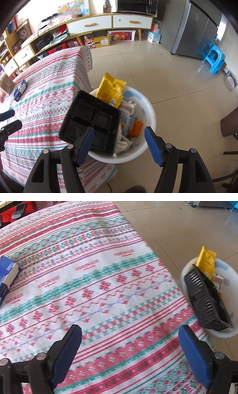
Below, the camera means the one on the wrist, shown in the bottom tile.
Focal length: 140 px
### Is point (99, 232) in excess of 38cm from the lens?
no

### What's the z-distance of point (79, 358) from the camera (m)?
0.167m

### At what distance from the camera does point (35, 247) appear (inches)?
9.4in

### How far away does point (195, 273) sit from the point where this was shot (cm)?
20.7cm

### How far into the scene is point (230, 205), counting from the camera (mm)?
1031mm

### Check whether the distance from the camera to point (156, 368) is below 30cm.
yes

